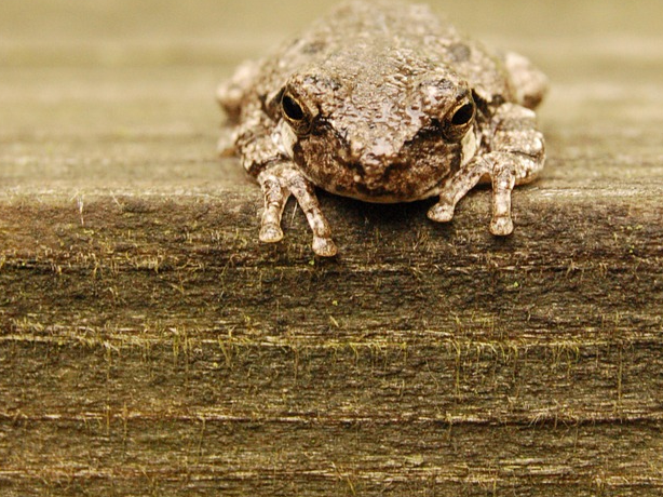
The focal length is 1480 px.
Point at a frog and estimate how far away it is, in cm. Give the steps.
Position in the image: (383, 118)
Edges: (229, 120), (532, 112)
Span in the image = sqrt((532 - 229)^2 + (120 - 112)^2) = 303 px
Physical span ≈ 2.6 cm
Depth = focal length * physical span / span in the image = 1480 * 2.6 / 303 = 12.7 cm
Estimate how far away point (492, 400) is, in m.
0.100
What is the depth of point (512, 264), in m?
0.100
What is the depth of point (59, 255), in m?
0.101
